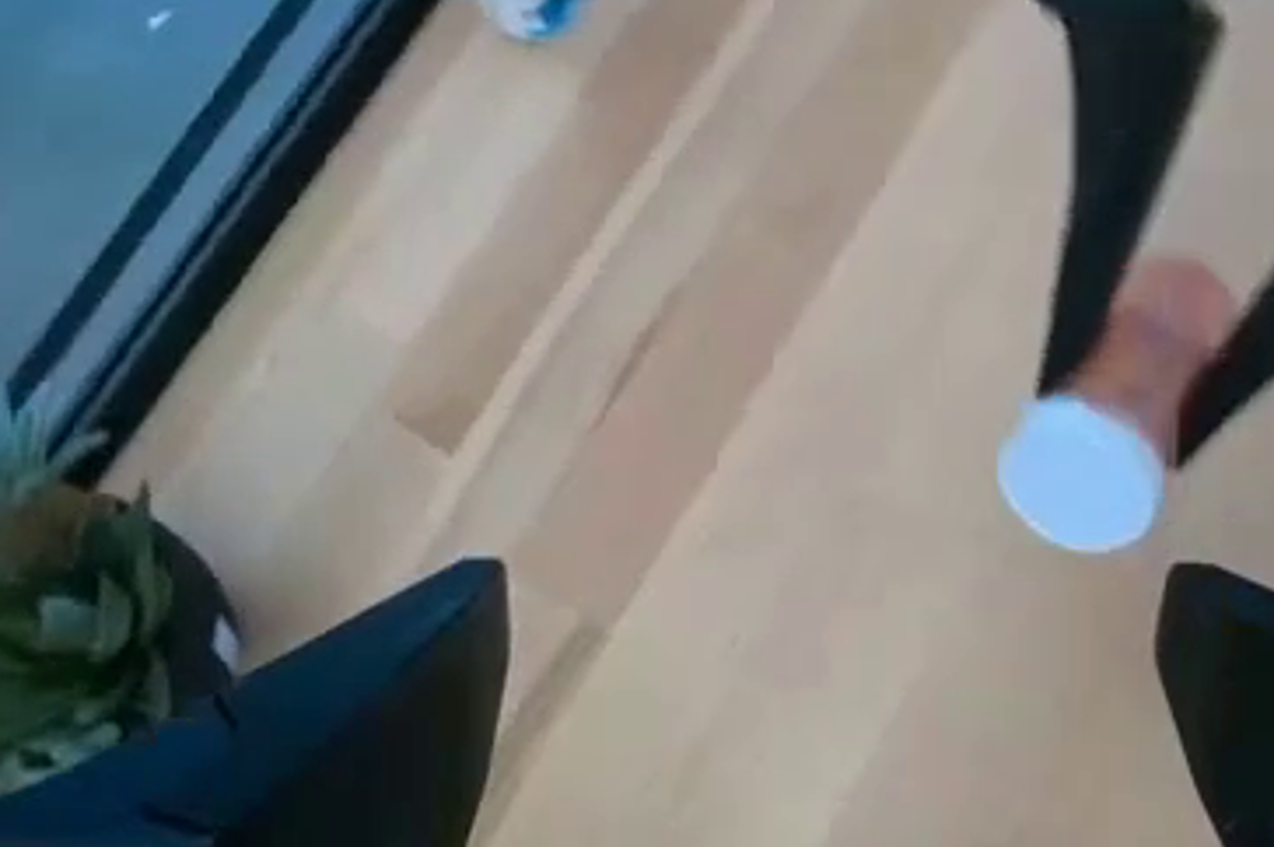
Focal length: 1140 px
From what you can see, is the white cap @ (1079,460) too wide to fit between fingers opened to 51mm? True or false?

false

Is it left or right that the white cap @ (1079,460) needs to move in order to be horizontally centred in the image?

left

